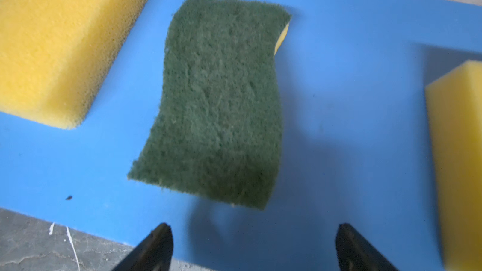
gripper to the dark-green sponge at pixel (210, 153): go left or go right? left
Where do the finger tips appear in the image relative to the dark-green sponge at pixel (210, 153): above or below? below
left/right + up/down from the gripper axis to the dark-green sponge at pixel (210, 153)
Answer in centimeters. left by 2.1 cm, up by 2.7 cm
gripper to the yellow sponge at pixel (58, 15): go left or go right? left
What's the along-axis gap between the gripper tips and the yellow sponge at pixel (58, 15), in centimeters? 7.2 cm
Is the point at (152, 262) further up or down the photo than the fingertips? down
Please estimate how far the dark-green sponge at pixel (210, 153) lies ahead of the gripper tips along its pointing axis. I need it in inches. 0.8 in
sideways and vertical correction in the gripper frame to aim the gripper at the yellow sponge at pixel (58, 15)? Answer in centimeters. left by 11.4 cm, up by 8.4 cm
